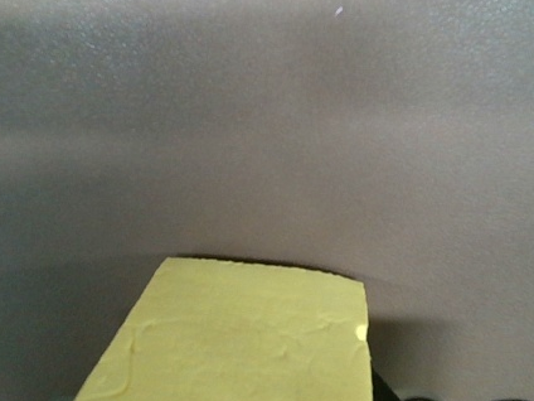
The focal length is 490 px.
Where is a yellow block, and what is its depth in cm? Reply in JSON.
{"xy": [236, 366], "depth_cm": 11.0}
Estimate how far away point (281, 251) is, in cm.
14.4
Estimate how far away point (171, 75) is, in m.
0.13
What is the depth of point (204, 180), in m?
0.14
